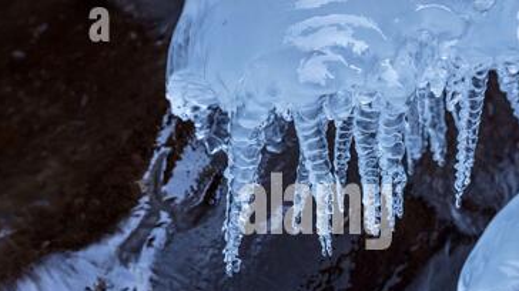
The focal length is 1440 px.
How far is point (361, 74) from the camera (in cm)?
110.5
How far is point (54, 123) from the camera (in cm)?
138.0
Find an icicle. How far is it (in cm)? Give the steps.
Pixel: (241, 180)
Opposite edges: (230, 274), (250, 110)
Size in the image = √((250 - 230)² + (274 - 110)²) = 165 px
Real size ≈ 13.5 cm
Depth = focal length × real size / size in the image = 1440 × 13.5 / 165 = 117.8 cm
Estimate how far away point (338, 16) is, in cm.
109.9
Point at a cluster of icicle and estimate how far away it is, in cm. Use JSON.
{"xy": [370, 139], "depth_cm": 118.6}
